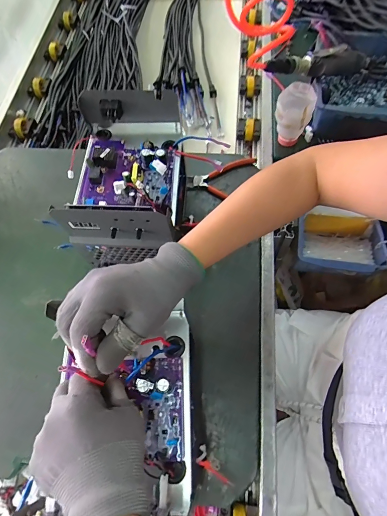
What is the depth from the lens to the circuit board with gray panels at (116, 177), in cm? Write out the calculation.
Edge pixels: (115, 90), (115, 264)
True size across the view ≈ 26.3 cm
Size in pixels = 264 - 90 = 174 px
Focal length ≈ 320 px
Distance from the camera = focal length · true size / size in pixels = 320 · 26.3 / 174 = 48.4 cm
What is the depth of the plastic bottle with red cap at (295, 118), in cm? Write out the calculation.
Edge pixels: (302, 82), (285, 147)
True size across the view ≈ 12.8 cm
Size in pixels = √((302 - 285)² + (147 - 82)²) = 67 px
Distance from the camera = focal length · true size / size in pixels = 320 · 12.8 / 67 = 61.1 cm
